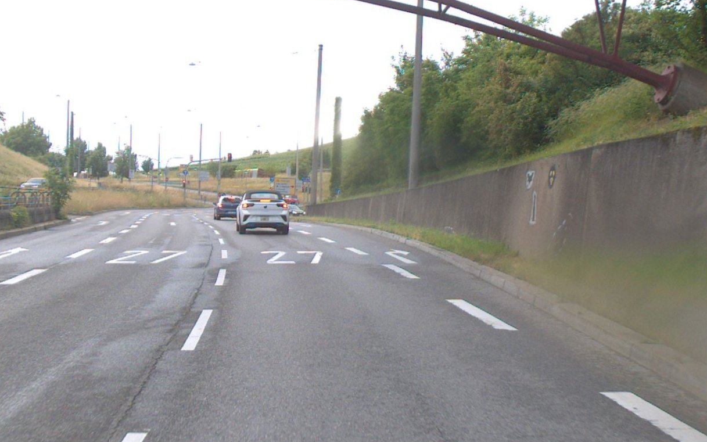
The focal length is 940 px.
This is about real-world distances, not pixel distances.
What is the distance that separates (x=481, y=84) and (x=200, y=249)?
13.4 metres

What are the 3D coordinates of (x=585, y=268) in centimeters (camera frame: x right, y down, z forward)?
(362, 69, 1482)

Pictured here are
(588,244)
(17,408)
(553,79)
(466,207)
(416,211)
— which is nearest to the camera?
(17,408)

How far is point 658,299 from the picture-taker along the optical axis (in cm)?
1062

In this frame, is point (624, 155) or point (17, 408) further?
point (624, 155)

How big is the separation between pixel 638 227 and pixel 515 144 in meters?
17.2

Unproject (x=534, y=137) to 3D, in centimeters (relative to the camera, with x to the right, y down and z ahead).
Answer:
(559, -246, 2896)

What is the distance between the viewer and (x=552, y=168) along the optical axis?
1846 cm

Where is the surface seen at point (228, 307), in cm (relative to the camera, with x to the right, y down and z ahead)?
(-161, 105, 1205)

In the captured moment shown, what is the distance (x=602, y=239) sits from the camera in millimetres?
14917

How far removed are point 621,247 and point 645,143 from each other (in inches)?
59.6

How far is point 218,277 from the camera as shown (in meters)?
16.2

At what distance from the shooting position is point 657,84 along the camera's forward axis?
19.4 meters

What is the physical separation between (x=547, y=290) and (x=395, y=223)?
21.2 metres

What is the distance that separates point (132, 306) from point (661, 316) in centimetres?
644

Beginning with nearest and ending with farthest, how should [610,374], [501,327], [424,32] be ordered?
[610,374]
[501,327]
[424,32]

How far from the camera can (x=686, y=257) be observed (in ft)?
37.7

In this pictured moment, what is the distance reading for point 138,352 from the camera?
8.80 meters

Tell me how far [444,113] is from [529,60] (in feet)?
13.7

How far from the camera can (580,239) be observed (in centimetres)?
1609

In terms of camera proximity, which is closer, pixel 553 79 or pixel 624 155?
pixel 624 155

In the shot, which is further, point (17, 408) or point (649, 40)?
point (649, 40)

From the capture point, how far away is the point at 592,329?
33.3ft
